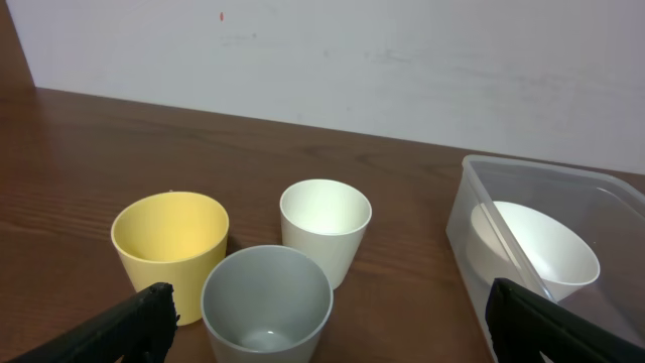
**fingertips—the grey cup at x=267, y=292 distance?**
15.8 cm

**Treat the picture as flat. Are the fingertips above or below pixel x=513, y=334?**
above

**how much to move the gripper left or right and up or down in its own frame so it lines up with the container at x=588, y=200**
29.4 cm right, 10.5 cm down

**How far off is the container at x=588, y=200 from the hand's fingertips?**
39.8 cm

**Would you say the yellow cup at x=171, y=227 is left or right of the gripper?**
left

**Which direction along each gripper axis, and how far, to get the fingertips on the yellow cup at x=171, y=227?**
12.7 cm left, 8.0 cm down, 15.4 cm forward

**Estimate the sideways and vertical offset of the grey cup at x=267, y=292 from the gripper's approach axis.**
4.2 cm left, 10.7 cm down

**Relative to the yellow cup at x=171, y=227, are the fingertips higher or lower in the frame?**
lower

